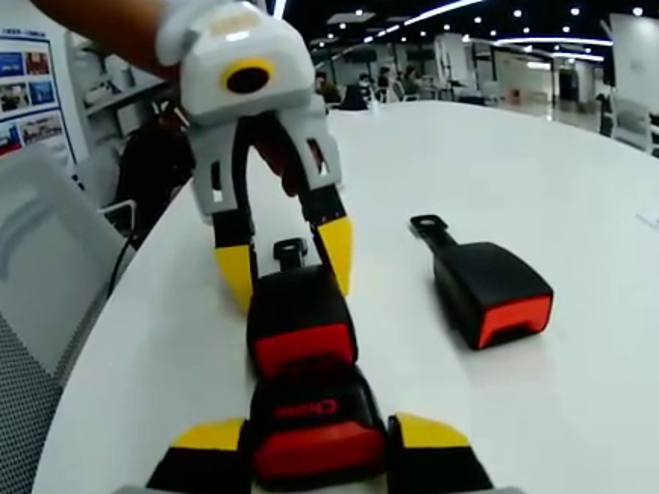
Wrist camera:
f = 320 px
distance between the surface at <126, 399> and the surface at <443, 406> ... 0.172 meters
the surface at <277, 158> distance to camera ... 0.222 meters
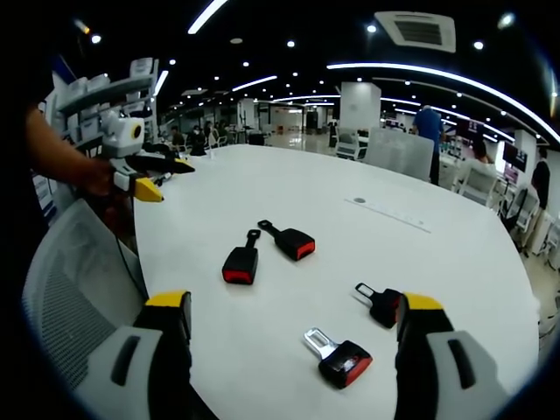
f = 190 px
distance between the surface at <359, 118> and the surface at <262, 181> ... 5.667 meters
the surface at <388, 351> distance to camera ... 0.162 meters
